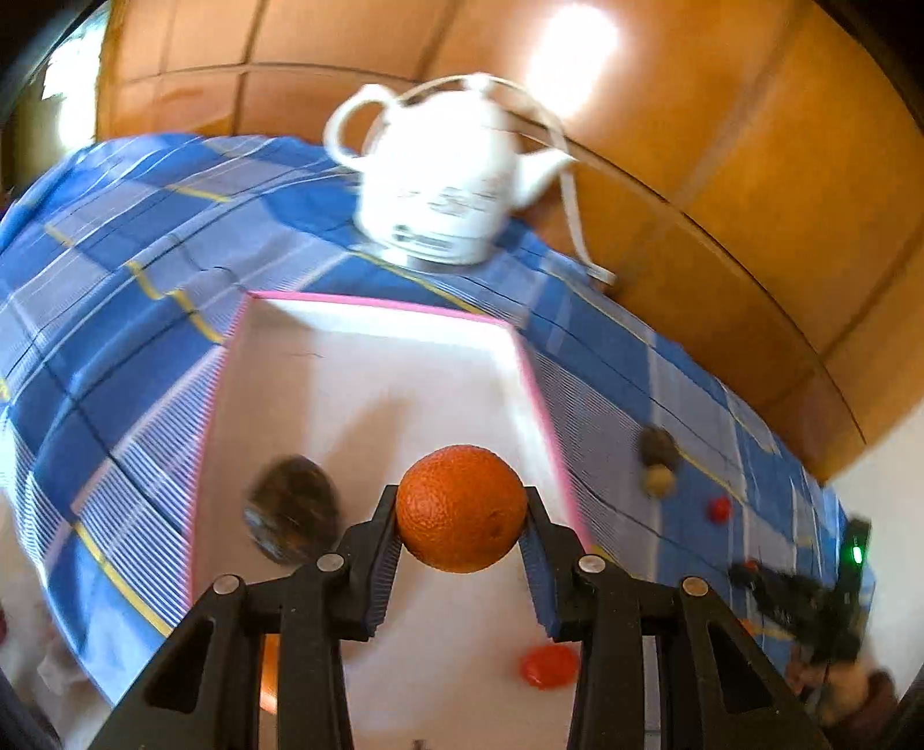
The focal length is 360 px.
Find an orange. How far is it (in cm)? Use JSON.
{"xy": [460, 509], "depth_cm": 8.8}
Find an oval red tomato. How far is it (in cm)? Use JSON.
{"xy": [553, 665], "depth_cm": 12.9}
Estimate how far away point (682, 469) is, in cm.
29.6
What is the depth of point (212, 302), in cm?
20.7
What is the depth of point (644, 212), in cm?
37.3
